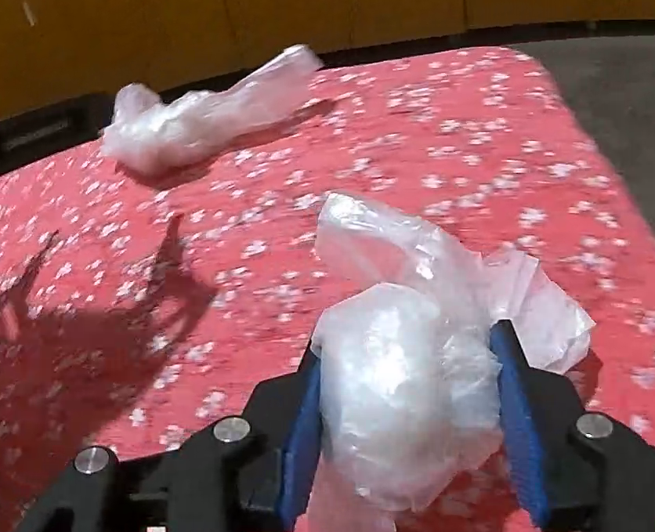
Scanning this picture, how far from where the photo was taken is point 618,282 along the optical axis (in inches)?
6.46

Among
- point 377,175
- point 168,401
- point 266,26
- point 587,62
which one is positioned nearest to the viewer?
point 168,401

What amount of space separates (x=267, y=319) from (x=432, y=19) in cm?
141.4

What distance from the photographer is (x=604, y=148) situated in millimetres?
936

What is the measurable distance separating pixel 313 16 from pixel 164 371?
1416mm

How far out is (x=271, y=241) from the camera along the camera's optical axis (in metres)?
0.234

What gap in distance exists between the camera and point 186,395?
0.184 meters

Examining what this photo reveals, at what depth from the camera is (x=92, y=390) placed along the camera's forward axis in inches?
7.78

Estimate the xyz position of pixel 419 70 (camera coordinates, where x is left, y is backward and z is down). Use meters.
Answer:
(-0.063, -0.322, -0.140)

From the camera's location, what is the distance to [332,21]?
1366 millimetres

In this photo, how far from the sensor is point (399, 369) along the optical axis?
98mm

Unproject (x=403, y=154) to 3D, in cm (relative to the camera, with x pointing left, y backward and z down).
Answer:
(-4.1, -25.4, -6.0)

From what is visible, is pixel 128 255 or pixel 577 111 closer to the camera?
pixel 128 255

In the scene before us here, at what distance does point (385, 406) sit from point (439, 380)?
13 mm

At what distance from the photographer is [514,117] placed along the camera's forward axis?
255mm

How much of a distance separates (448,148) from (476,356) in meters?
0.172

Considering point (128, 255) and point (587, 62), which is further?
point (587, 62)

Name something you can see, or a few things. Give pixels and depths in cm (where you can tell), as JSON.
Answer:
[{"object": "tablecloth", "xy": [495, 145], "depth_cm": 24.0}, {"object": "bunched clear plastic bag", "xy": [409, 403]}]
